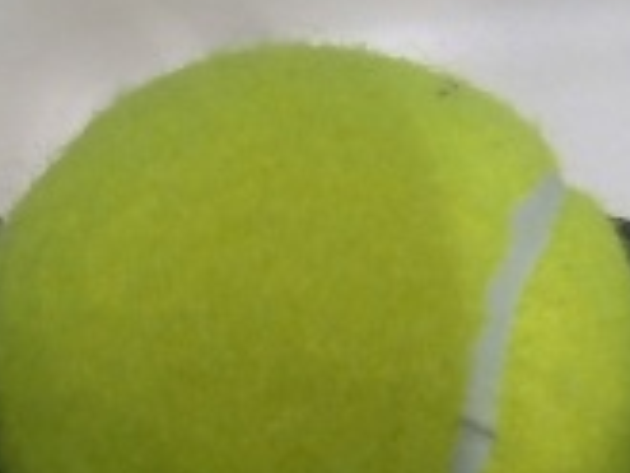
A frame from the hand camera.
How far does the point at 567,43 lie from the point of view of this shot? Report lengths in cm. 28.1 cm
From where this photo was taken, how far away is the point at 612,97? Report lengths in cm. 27.8 cm
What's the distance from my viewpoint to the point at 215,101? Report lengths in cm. 7.3 cm
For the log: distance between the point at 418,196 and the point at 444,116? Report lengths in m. 0.010 m
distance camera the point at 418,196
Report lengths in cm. 6.8 cm
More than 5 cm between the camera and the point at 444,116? yes
